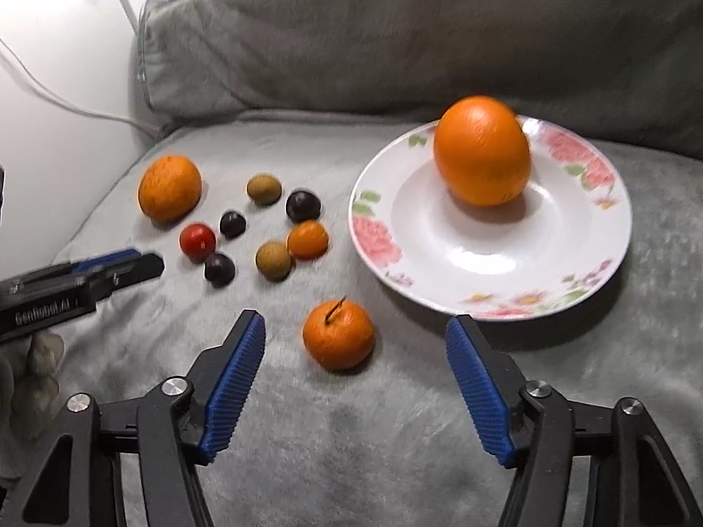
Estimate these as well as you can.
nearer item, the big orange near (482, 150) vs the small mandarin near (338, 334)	small mandarin
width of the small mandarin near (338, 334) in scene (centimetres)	3.7
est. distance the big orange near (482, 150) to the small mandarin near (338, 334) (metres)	0.131
